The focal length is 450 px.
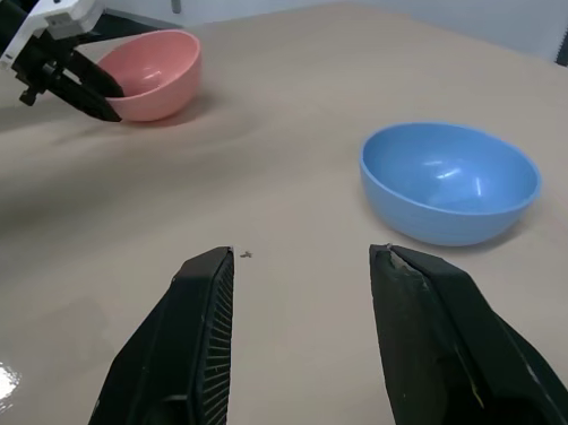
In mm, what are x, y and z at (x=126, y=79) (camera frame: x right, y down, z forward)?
(-182, -154, 506)

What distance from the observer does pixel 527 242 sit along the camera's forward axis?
33.4 centimetres

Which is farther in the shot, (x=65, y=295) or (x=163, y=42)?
(x=163, y=42)

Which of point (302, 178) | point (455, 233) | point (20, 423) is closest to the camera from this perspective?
point (20, 423)

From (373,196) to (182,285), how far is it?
0.26m

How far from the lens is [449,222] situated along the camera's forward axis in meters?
0.29

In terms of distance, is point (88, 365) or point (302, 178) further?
point (302, 178)

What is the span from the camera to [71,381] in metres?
0.24

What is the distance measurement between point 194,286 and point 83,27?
37.4 centimetres

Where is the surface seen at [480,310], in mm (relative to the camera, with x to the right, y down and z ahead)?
(29, 15, 67)

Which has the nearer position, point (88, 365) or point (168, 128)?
point (88, 365)

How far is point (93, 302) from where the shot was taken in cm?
28.6

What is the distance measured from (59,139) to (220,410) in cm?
44.2

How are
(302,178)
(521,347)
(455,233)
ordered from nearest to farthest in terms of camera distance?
(521,347) → (455,233) → (302,178)

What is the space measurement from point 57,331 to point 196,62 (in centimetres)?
31.0

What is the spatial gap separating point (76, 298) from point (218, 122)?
0.25 m

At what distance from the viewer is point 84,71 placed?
43.0cm

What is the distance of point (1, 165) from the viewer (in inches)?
15.90

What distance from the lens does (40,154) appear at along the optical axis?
0.42 meters

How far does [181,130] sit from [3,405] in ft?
0.99

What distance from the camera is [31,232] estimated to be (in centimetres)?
33.6

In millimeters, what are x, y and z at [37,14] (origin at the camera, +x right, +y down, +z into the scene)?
(-205, -166, 358)

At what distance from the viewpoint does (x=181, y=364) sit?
0.06m
